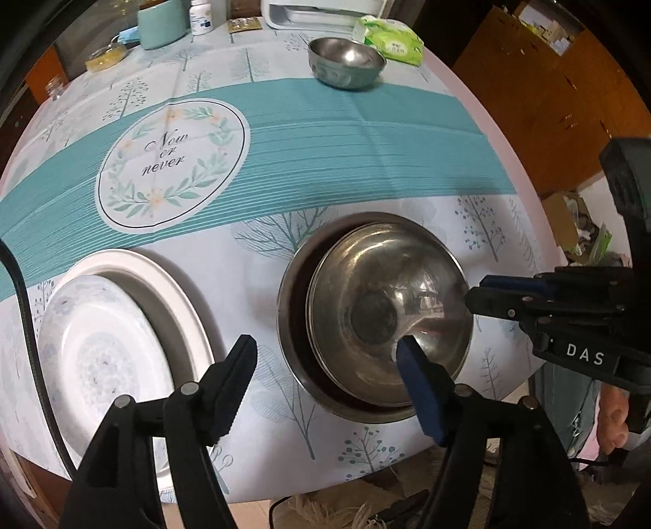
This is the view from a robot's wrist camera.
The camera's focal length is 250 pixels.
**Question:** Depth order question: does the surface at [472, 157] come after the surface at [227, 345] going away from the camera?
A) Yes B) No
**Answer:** A

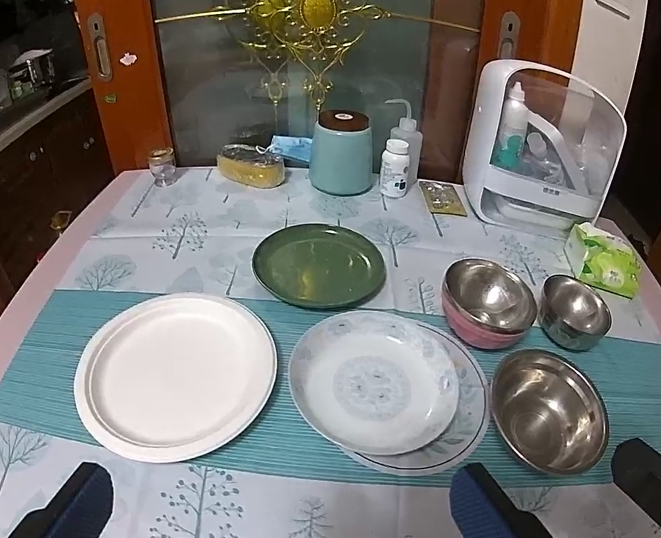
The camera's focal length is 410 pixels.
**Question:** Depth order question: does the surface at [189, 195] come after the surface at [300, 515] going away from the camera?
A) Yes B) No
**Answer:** A

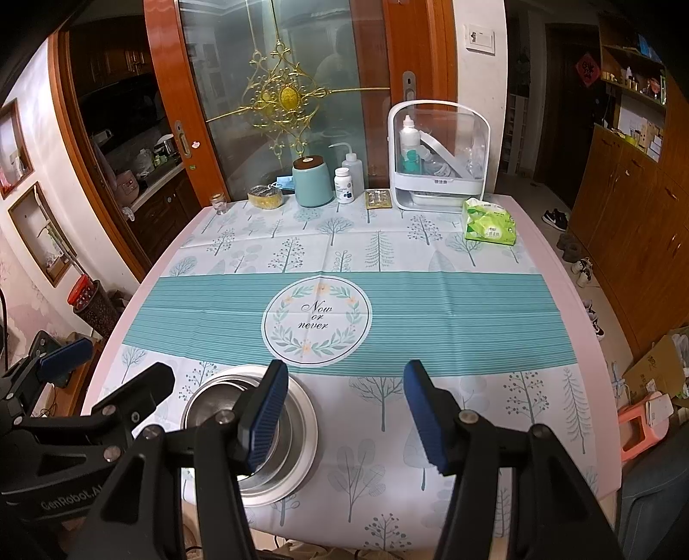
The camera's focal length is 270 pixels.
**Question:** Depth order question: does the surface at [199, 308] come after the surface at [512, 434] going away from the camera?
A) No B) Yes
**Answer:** B

